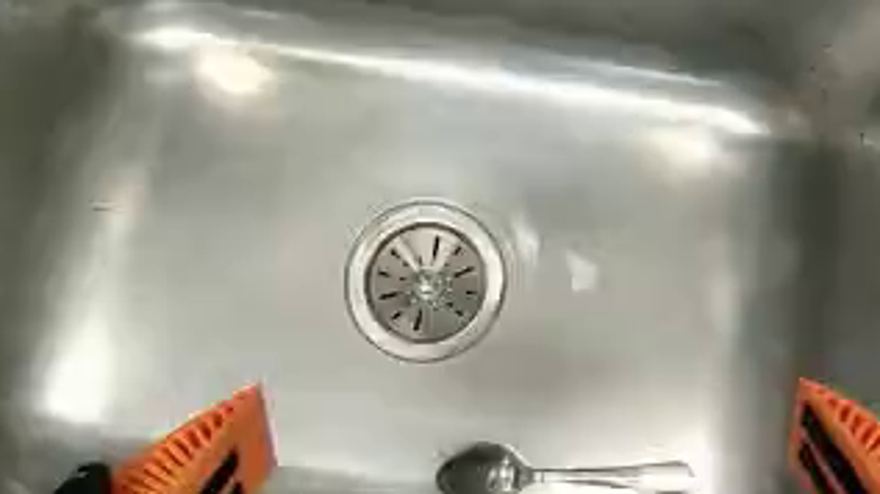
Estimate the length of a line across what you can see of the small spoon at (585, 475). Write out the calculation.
True span ≈ 16.6 cm
Edge pixels: (437, 475), (692, 475)
Apparent span = 692 - 437 = 255 px
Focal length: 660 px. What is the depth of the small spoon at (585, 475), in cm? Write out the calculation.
Depth = focal length · true span / apparent span = 660 · 16.6 / 255 = 43.0 cm
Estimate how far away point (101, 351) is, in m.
0.433
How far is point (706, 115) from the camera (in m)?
0.472
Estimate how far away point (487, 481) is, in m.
0.430
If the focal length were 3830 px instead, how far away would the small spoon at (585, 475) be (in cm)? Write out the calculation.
Depth = focal length · true span / apparent span = 3830 · 16.6 / 255 = 249.3 cm
